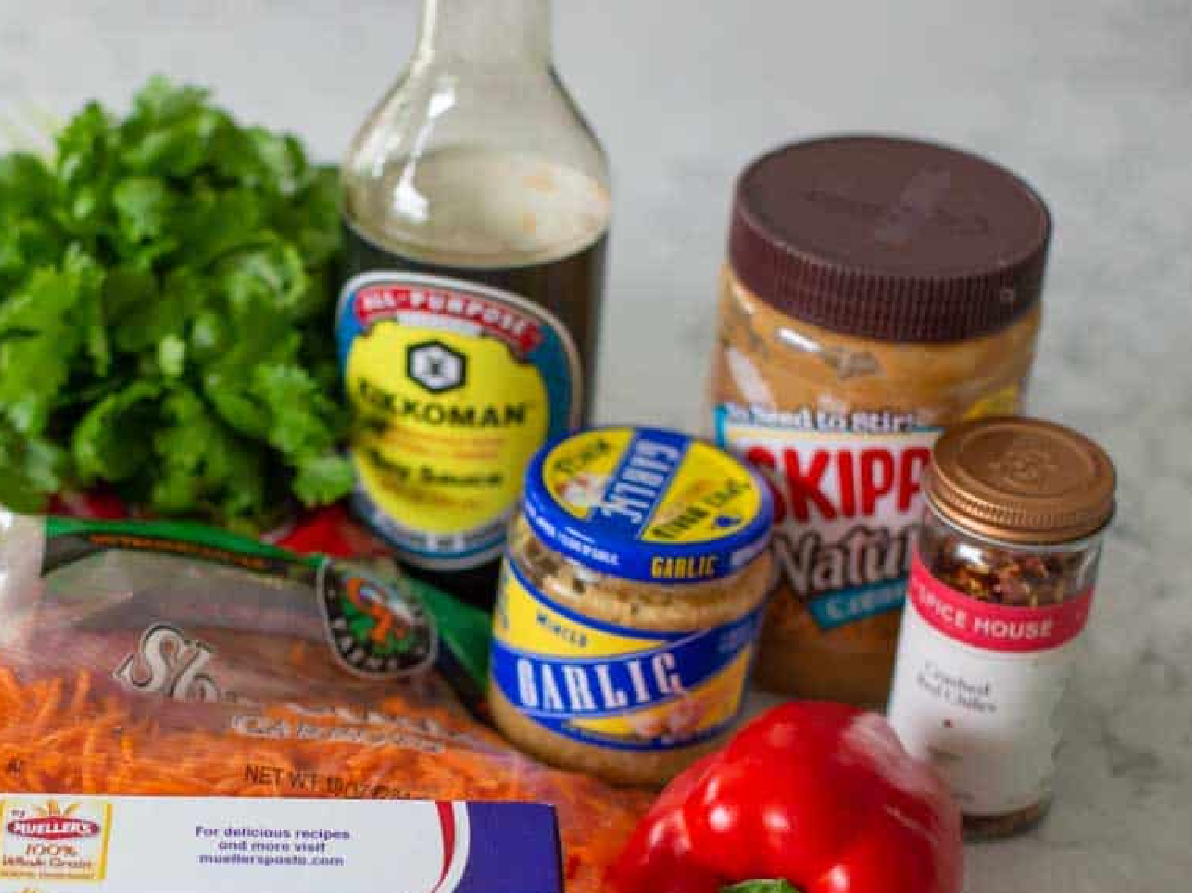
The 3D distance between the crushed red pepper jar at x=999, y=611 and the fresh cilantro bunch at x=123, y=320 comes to 25.3 cm.
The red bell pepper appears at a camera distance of 78.9 cm.
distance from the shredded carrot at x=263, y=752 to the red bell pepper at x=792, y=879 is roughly 13.7 cm
